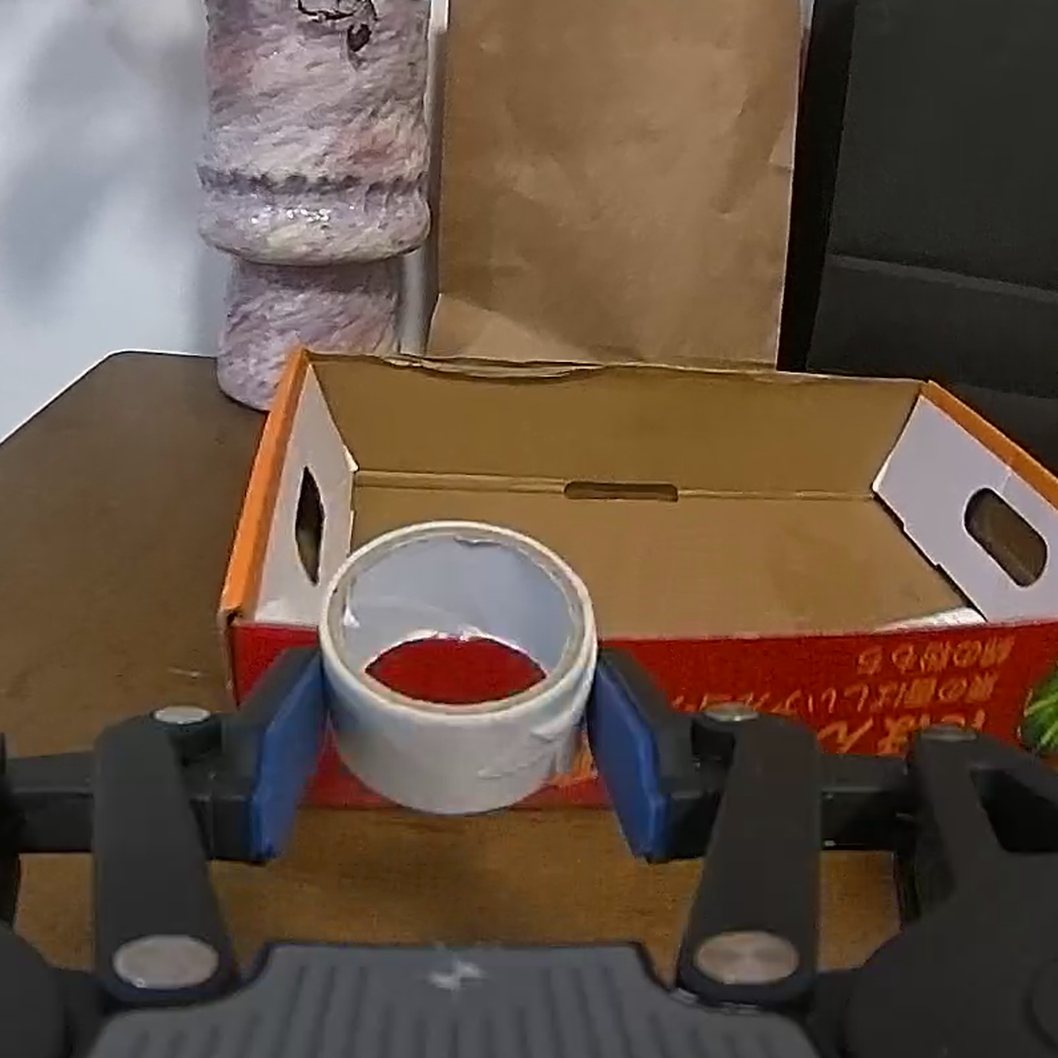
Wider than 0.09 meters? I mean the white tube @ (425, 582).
no
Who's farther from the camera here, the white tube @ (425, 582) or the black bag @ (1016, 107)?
the black bag
